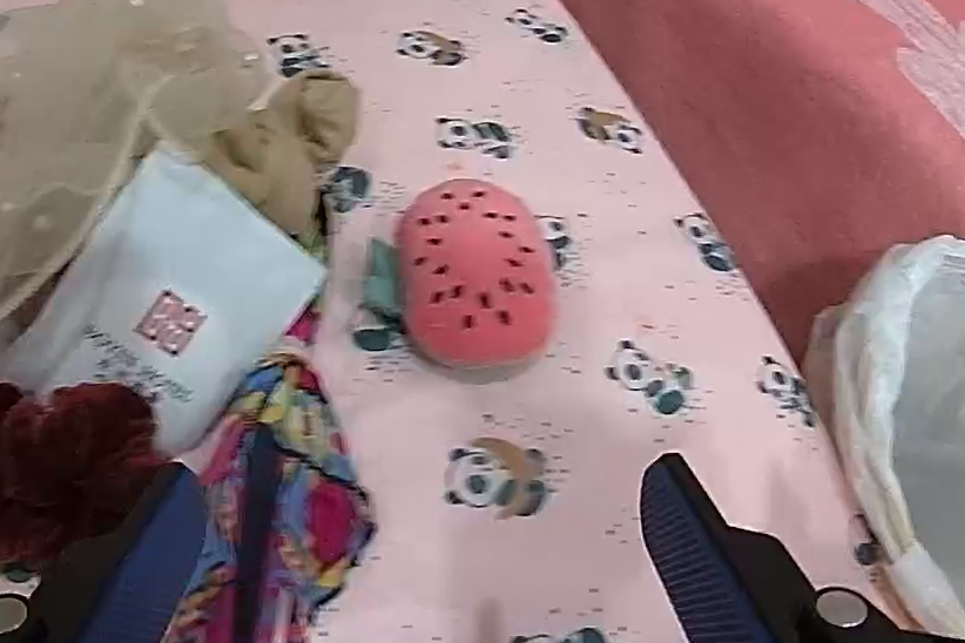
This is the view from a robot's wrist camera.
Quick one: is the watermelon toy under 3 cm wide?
No
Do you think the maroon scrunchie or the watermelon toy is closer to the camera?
The maroon scrunchie, it seems.
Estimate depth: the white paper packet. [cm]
20.1 cm.
